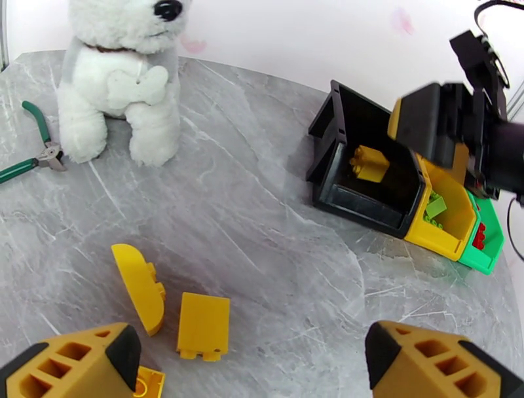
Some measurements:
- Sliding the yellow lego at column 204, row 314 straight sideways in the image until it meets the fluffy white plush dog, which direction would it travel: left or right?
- left
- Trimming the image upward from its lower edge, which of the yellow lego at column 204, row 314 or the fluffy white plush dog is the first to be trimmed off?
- the yellow lego
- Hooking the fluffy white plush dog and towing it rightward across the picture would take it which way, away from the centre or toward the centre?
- toward the centre
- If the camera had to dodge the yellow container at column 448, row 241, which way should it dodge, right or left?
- left
